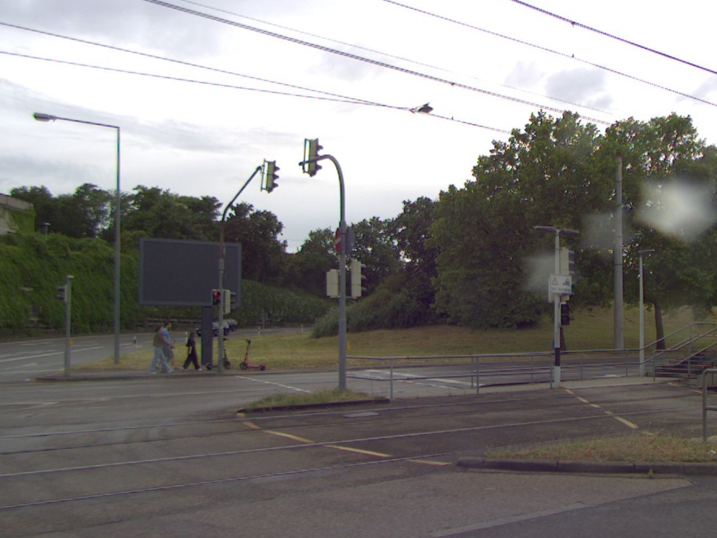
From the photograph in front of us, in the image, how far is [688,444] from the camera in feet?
21.5

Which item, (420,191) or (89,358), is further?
(420,191)

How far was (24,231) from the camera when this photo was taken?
68523 millimetres

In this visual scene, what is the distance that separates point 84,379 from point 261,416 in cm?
1154

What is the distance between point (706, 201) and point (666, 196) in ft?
9.40

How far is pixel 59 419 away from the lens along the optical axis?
1068cm

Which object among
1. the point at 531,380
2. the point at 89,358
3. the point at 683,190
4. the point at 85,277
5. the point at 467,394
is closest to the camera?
the point at 467,394

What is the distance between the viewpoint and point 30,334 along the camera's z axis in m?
59.9

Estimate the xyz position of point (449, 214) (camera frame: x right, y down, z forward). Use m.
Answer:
(6.01, -3.40, 41.59)

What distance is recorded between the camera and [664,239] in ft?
139

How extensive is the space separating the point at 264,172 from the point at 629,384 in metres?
12.5

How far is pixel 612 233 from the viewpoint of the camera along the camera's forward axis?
129ft

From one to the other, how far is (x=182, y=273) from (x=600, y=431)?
932 inches

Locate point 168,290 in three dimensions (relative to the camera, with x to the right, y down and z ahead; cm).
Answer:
(-802, 95, 2844)

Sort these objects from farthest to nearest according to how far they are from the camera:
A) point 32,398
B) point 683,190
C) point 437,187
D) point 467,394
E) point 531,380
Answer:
1. point 683,190
2. point 437,187
3. point 531,380
4. point 32,398
5. point 467,394

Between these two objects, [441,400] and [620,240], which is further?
[620,240]

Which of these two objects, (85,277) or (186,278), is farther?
(85,277)

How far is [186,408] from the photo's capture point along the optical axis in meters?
11.9

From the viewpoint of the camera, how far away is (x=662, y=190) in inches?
1945

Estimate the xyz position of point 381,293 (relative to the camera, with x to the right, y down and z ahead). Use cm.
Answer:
(250, 248, 6566)

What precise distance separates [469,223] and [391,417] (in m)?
39.3

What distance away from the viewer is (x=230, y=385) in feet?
57.4

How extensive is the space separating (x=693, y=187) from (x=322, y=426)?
155 ft
